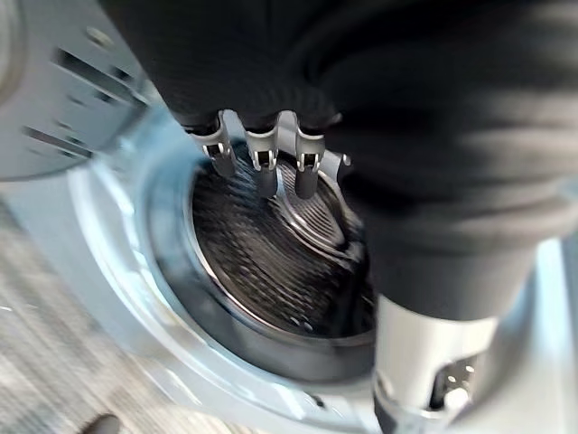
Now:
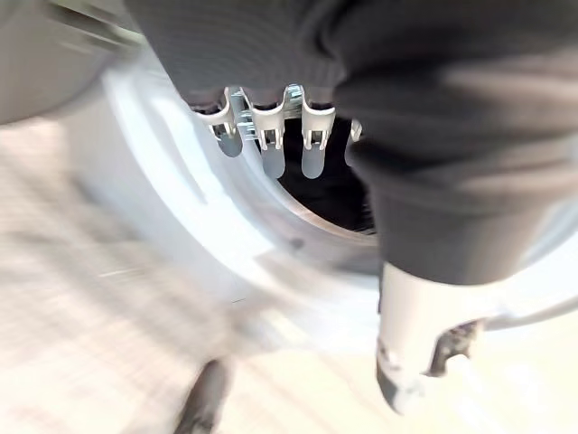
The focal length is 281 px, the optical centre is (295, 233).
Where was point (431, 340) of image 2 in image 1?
on the gripper
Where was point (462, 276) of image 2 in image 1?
on the gripper
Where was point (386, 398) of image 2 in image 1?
on the gripper
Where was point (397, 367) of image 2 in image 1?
on the gripper
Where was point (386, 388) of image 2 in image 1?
on the gripper
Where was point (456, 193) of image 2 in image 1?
on the gripper
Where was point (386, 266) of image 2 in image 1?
on the gripper
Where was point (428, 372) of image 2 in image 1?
on the gripper
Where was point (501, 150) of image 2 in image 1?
on the gripper
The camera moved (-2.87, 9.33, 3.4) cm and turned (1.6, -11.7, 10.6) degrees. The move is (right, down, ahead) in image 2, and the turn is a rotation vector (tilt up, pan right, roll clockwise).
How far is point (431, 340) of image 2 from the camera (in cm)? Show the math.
Match in image 1: it moves with the camera, so can't triangulate
Estimated depth ≈ 8.4 cm
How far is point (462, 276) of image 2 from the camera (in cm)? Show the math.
Match in image 1: it moves with the camera, so can't triangulate
Estimated depth ≈ 6.8 cm
